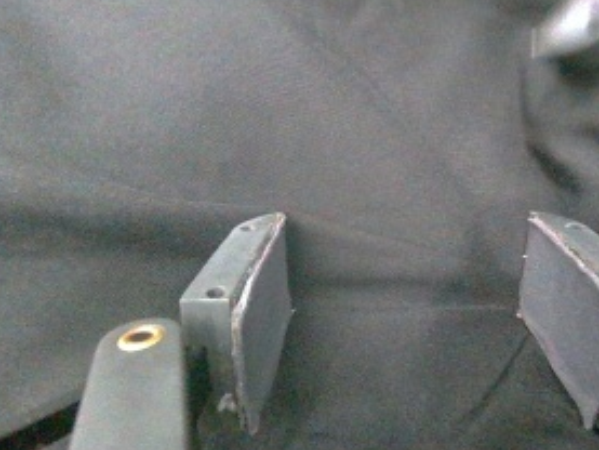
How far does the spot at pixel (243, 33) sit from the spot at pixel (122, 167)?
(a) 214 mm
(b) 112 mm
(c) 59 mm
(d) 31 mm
c
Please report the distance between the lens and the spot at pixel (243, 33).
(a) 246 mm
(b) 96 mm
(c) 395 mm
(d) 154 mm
d
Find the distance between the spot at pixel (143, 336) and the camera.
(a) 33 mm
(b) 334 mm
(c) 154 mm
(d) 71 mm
d
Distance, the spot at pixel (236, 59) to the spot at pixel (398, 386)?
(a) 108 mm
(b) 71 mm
a
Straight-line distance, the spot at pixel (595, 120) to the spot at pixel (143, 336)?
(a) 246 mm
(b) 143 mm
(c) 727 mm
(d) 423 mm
b
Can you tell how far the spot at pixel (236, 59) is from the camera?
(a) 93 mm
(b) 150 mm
b
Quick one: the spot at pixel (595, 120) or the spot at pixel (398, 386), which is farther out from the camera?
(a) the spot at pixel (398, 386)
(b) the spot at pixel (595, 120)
b
